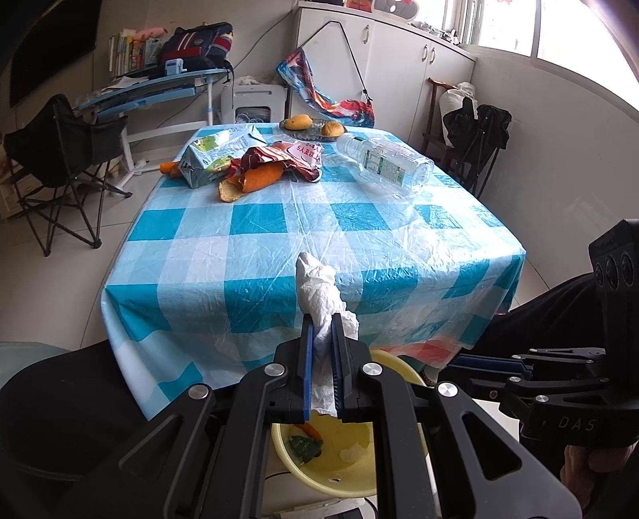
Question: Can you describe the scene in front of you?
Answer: A table with a blue and white checkered cover stands in a bright room, holding snack wrappers, some orange and yellow food items, a plate and a plastic bottle. My gripper is holding a crumpled white tissue above a yellow bin that has some scraps in it. Behind the table are white cabinets, a light blue desk and a black chair.

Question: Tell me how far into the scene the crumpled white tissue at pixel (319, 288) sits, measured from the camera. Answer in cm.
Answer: 11.7 cm

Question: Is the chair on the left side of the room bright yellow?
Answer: No, the chair on the left is black.

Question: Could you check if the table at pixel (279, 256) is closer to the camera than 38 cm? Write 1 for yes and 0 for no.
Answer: 1

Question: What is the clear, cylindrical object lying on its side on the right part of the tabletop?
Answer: It is a clear plastic bottle with a label.

